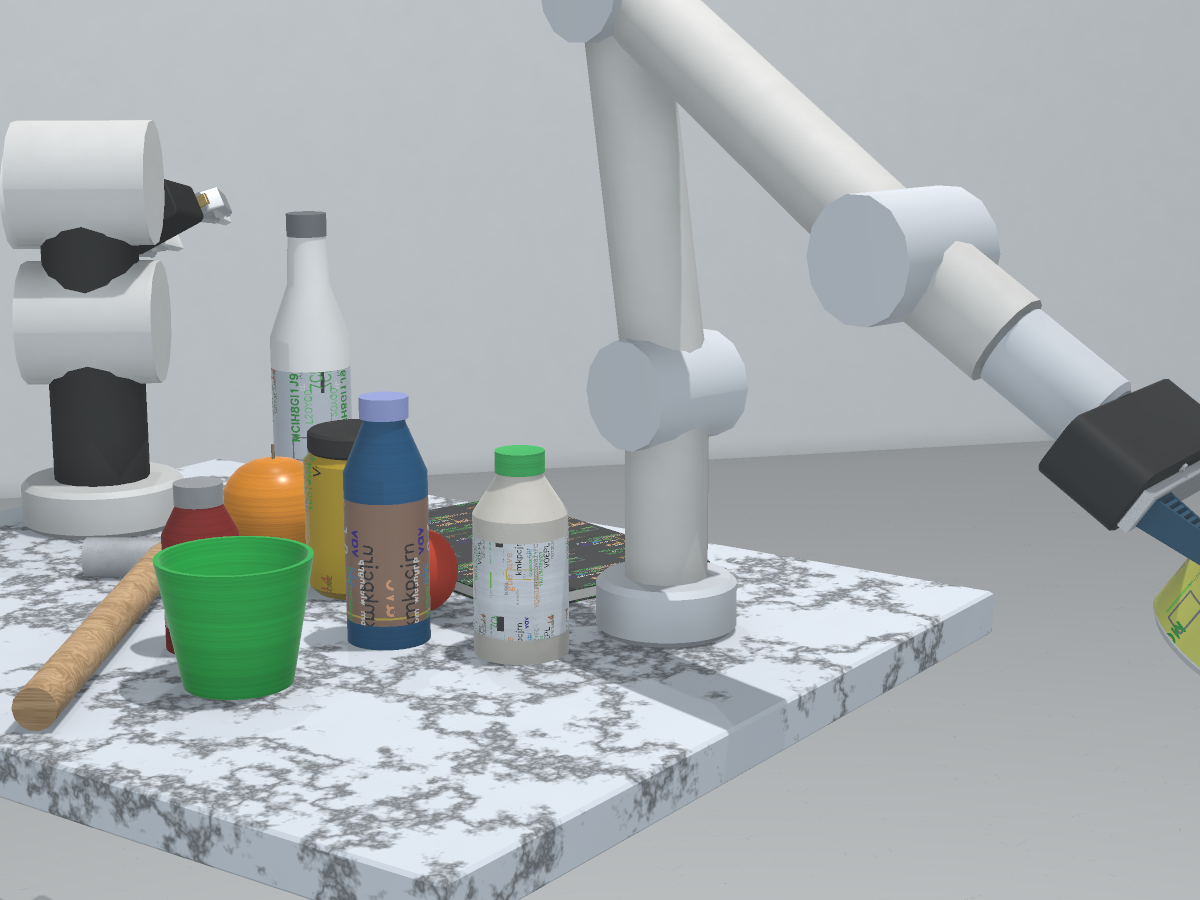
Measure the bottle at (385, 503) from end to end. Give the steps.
Actual size ~ 15.6 cm
Edges: (383, 392), (389, 649)
Apparent size = sqrt((389 - 383)**2 + (649 - 392)**2) = 257 px
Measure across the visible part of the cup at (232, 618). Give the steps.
Actual size ~ 7.6 cm
Edges: (166, 618), (303, 618)
Apparent size = 303 - 166 = 137 px
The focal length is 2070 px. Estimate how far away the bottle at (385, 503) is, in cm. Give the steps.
Distance from the camera = focal length * actual size / apparent size = 2070 * 15.6 / 257 = 125.6 cm
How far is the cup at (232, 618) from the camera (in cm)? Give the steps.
Distance from the camera = focal length * actual size / apparent size = 2070 * 7.6 / 137 = 114.8 cm
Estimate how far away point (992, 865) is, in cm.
271.0
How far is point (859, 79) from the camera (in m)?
5.028
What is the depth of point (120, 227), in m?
1.491
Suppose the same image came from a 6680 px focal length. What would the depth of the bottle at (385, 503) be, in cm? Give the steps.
Distance from the camera = focal length * actual size / apparent size = 6680 * 15.6 / 257 = 405.5 cm
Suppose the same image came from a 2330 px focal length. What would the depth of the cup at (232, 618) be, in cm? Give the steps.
Distance from the camera = focal length * actual size / apparent size = 2330 * 7.6 / 137 = 129.3 cm
